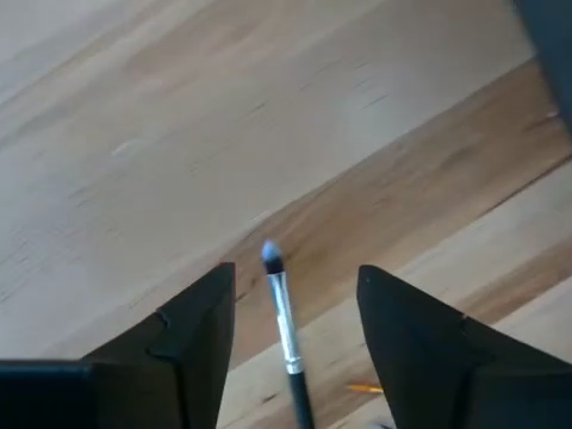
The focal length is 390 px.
Q: In three-dimensional space, how far apart are pixel (x=60, y=178) and pixel (x=424, y=354)?
A: 4.8 in
Q: Distance from camera: which is greater, pixel (x=424, y=354) or pixel (x=60, y=178)?
A: pixel (x=60, y=178)
Q: How far is pixel (x=94, y=48) from me, looking through this camera?
A: 4.8 in
Q: Find the depth of pixel (x=105, y=340).
A: 5.4 in
Q: Pixel (x=94, y=48) is how far from pixel (x=78, y=277)?
A: 3.1 in
Q: Estimate how far from the lens pixel (x=151, y=163) is.
A: 5.1 in
Q: Let me know the depth of pixel (x=199, y=150).
A: 5.2 in
